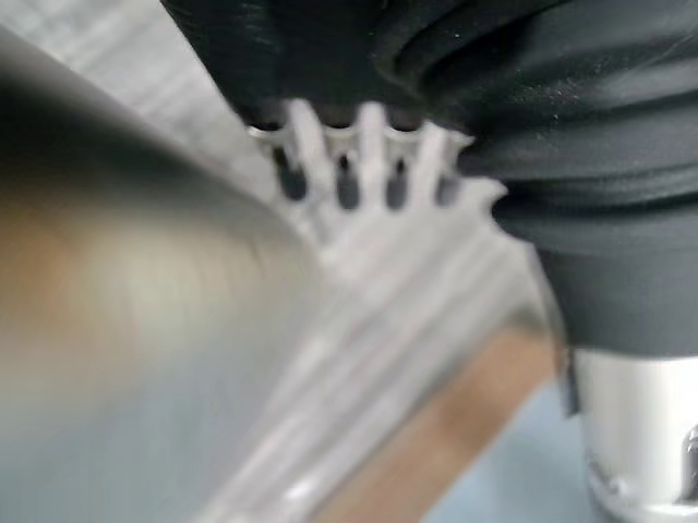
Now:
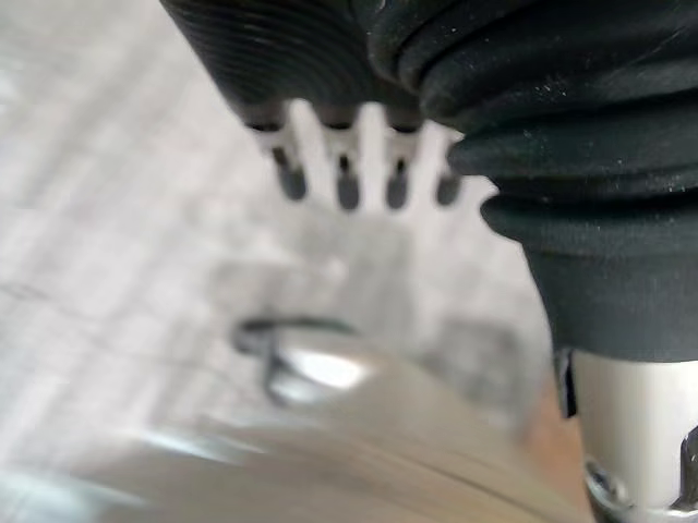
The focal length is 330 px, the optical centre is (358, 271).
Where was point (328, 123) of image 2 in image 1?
on the gripper
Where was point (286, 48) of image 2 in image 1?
on the gripper
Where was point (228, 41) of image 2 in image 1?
on the gripper
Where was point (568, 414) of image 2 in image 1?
on the gripper
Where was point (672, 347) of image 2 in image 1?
on the gripper
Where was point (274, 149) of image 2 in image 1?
on the gripper
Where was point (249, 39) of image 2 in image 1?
on the gripper
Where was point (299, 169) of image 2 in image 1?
on the gripper
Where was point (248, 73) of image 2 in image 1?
on the gripper
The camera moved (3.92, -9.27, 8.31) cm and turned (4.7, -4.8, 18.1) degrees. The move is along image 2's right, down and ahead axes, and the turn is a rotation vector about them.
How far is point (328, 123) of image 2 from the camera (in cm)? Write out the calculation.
Same point in image 1: it moves with the camera, so can't triangulate
Depth by eye ≈ 11.3 cm
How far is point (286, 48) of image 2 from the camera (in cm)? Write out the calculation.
Same point in image 1: it moves with the camera, so can't triangulate
Depth by eye ≈ 7.7 cm
